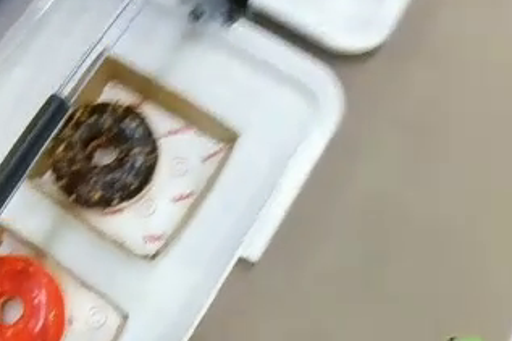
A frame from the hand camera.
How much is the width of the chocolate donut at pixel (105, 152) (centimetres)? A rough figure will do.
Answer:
9 centimetres.
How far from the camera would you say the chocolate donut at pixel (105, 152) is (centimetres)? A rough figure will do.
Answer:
48 centimetres.
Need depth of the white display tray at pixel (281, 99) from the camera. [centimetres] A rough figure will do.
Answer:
51 centimetres.
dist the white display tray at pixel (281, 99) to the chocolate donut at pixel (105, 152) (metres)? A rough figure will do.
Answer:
0.16 metres.
